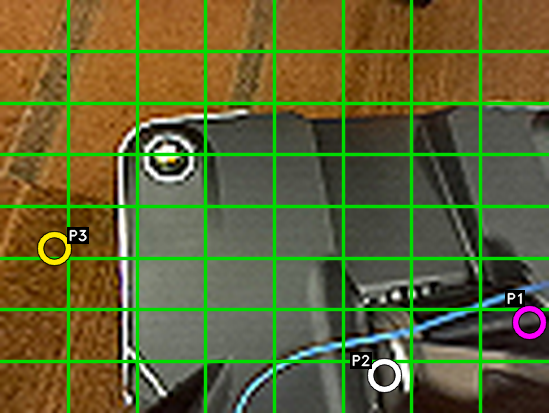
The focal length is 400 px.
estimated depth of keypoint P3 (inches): 26.2
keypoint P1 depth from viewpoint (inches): 13.2
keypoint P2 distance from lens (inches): 14.3
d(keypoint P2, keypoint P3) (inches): 21.9
